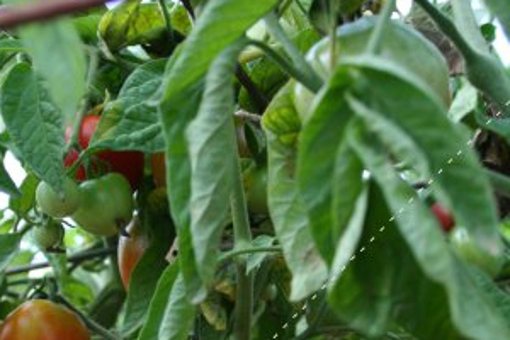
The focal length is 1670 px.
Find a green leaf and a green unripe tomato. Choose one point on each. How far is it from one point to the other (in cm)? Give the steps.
Green leaf: at (289, 198), depth ≈ 76.1 cm
Green unripe tomato: at (388, 50), depth ≈ 75.2 cm
Difference in the image plane ≈ 7.9 cm
Depth difference = 76.1 - 75.2 = 0.9 cm
Total distance = √(difference in the image plane² + depth difference²) = √(7.9² + 0.9²) = 8.0 cm
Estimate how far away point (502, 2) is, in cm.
71.7
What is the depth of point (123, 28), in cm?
96.5
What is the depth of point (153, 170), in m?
1.004
